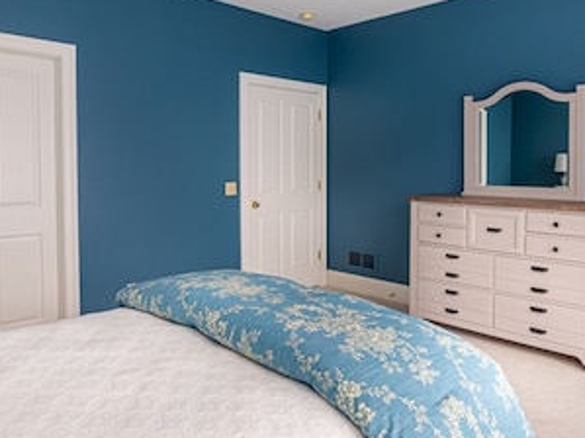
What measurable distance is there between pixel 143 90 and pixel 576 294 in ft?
10.3

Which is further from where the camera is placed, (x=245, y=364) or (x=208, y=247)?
(x=208, y=247)

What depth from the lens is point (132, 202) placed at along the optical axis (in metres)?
3.78

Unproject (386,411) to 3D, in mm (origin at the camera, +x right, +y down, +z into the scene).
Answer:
(222, 439, 1202)

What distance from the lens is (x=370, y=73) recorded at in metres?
4.53

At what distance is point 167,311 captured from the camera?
77.9 inches

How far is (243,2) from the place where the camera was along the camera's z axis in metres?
4.10

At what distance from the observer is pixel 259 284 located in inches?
79.7

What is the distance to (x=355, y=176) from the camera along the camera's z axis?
188 inches

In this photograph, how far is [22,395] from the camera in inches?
55.3

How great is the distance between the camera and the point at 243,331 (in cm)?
161

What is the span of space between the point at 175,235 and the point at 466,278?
7.03 ft

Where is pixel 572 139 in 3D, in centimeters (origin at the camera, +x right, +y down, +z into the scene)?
(187, -53, 326)

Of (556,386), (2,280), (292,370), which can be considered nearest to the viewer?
(292,370)

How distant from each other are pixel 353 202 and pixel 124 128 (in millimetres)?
2114

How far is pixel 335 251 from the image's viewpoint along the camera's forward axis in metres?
5.00

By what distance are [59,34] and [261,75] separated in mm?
1581

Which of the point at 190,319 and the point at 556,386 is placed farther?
the point at 556,386

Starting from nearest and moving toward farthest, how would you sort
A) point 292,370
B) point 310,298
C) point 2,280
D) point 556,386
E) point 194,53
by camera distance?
1. point 292,370
2. point 310,298
3. point 556,386
4. point 2,280
5. point 194,53

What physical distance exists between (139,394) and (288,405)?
394 mm

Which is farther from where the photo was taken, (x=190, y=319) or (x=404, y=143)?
(x=404, y=143)

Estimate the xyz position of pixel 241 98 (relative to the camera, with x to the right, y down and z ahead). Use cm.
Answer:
(-40, -100, 428)

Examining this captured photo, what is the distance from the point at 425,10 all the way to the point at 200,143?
2.12m
